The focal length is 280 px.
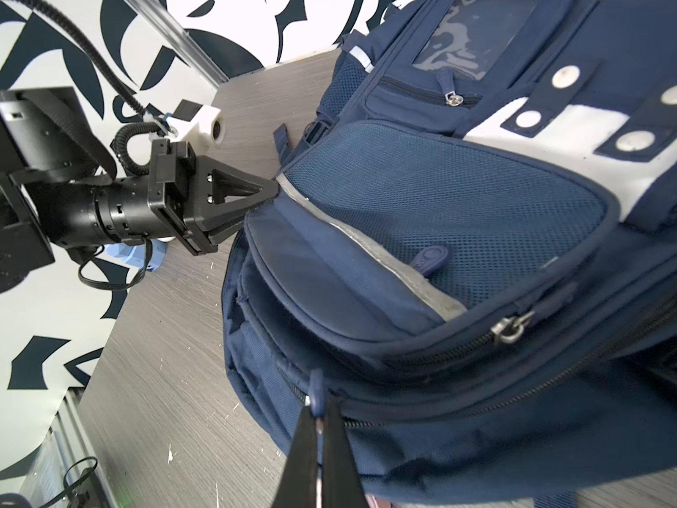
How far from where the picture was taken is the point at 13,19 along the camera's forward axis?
0.42 meters

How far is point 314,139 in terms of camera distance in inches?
13.97

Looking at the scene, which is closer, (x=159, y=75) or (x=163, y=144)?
(x=163, y=144)

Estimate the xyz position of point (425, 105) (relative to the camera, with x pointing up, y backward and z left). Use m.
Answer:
(0.129, -0.269, -0.079)

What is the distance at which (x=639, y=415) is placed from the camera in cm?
14.7

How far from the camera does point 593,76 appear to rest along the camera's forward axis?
0.19 m

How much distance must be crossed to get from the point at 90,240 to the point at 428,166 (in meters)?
0.28

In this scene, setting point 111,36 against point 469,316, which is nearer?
point 469,316

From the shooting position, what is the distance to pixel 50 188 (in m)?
0.22

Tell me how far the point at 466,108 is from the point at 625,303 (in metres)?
0.18

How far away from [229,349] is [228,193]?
5.71 inches

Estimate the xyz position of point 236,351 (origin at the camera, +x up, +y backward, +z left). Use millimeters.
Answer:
(-85, -261, 97)

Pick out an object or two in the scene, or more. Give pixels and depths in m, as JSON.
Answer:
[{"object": "grey strip", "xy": [374, 246], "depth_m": 0.170}]

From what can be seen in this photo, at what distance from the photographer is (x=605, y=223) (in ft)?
0.43

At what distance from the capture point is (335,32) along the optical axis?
0.49 m

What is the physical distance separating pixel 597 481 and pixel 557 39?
0.27 metres

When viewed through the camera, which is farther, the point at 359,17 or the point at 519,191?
the point at 359,17

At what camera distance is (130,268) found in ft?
1.98
